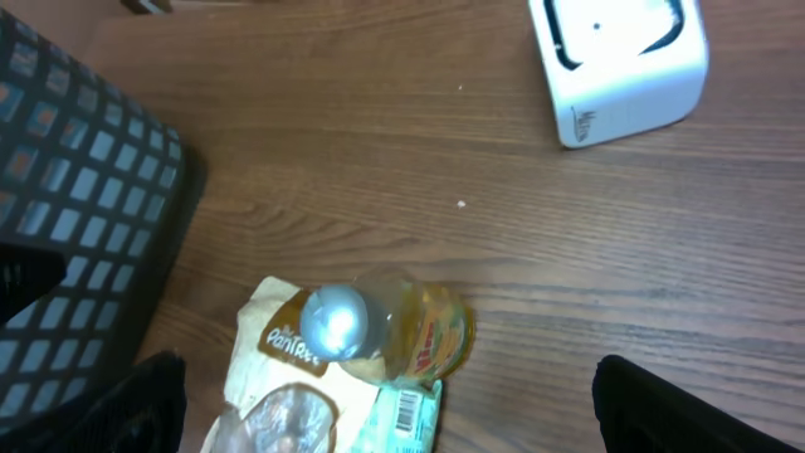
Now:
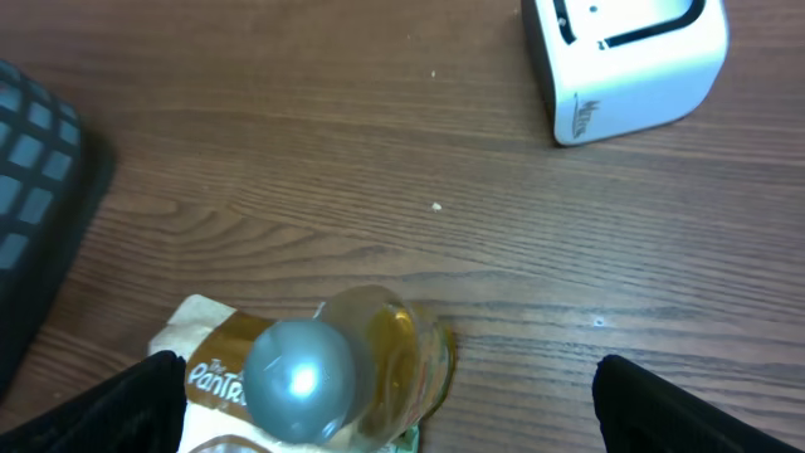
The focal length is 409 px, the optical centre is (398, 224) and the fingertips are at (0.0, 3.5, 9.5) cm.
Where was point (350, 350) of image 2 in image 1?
[367, 305]
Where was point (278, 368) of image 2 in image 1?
[321, 314]
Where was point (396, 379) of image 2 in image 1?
[406, 329]
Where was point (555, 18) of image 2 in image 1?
[552, 43]
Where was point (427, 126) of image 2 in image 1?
[454, 134]
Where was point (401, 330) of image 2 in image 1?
[411, 297]
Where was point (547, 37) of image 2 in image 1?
[546, 60]
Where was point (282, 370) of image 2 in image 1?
[323, 315]
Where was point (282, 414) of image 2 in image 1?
[322, 341]
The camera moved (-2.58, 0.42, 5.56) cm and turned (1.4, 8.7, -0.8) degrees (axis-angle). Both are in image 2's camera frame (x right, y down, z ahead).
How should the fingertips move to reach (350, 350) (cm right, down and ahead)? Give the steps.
Same point in image 1: (367, 305)
Lens distortion: small
Without the rotation = (367, 305) rotated by (-1.4, -8.7, 0.8) degrees = (302, 317)
Parallax in x = 302 − 350 = -48 px
Pixels from centre = 302 − 398 = -96 px
Depth = (focal length × move right − pixels from centre × move ahead) / parallax = (409 × (-2.58) − (-96) × 5.56) / (-48) = (-1055.22 − (-533.76)) / (-48) = -521.46 / (-48) = 10.9 cm
Right of the camera = (x − centre x) × depth / focal length = (350 − 398) × 10.9 / 409 = -1.3 cm
Down from the camera = (y − centre y) × depth / focal length = (350 − 224) × 10.9 / 409 = 3.4 cm
From the fingertips = (right, down, depth) − fingertips = (-1.3, 3.4, 10.9) − (0.0, 3.5, 9.5) = (-1.3, -0.1, 1.4) cm
Would closing now pinch that exact spot? maybe
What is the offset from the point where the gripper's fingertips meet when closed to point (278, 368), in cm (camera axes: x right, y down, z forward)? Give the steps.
Same point in image 1: (321, 314)
Lens distortion: small
Without the rotation = (321, 314) rotated by (-1.4, -8.7, 0.8) degrees = (252, 327)
Parallax in y = 327 − 368 = -41 px
Pixels from centre = 327 − 224 = 103 px
Depth = (focal length × move down − pixels from centre × move ahead) / parallax = (409 × 0.42 − 103 × 5.56) / (-41) = (171.78 − 572.68) / (-41) = -400.9 / (-41) = 9.8 cm
Right of the camera = (x − centre x) × depth / focal length = (278 − 398) × 9.8 / 409 = -2.9 cm
Down from the camera = (y − centre y) × depth / focal length = (368 − 224) × 9.8 / 409 = 3.5 cm
From the fingertips = (right, down, depth) − fingertips = (-2.9, 3.5, 9.8) − (0.0, 3.5, 9.5) = (-2.9, 0.0, 0.3) cm
Would closing now pinch that exact spot? maybe
